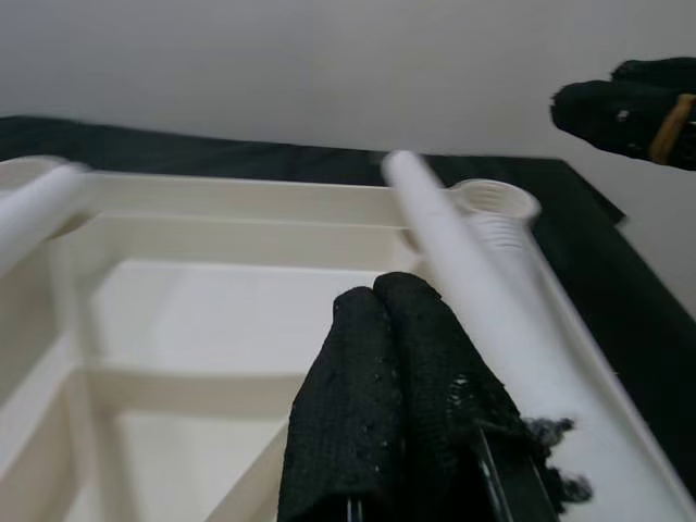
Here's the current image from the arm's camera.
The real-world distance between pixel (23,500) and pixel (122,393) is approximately 50 mm.
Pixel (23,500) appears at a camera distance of 162 mm.
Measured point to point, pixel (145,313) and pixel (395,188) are 166 mm apart.
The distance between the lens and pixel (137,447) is 181 mm.
